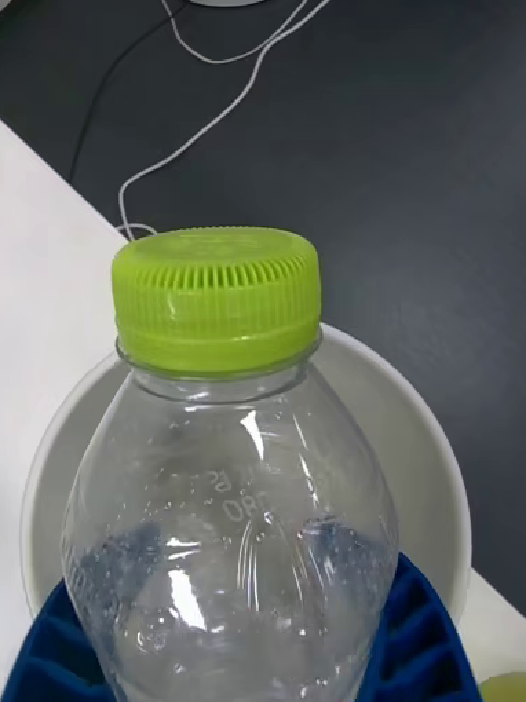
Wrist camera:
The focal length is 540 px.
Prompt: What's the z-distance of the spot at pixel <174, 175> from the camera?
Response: 136.3 cm

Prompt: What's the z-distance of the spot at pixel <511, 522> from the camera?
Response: 109.0 cm

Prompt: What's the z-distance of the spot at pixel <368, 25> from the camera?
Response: 143.6 cm

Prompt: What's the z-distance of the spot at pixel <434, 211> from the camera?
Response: 128.3 cm

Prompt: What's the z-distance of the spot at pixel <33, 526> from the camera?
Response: 25.5 cm

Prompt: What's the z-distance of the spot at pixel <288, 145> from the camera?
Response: 136.0 cm

